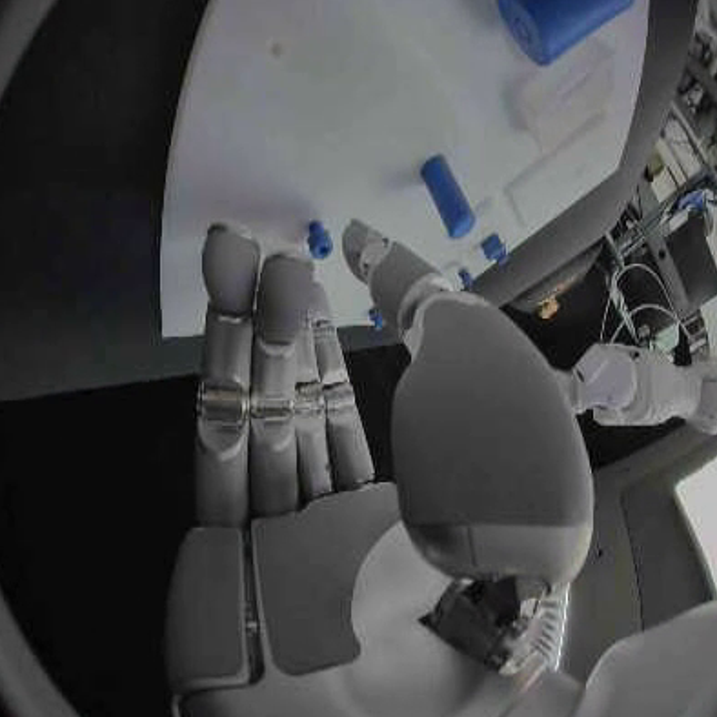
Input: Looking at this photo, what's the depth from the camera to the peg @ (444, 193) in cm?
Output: It's about 10.9 cm away.
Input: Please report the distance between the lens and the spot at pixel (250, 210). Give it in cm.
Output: Its depth is about 10.9 cm.
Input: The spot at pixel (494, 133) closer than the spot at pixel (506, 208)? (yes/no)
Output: yes
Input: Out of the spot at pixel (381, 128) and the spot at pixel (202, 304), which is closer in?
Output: Pretty sure it's the spot at pixel (381, 128).
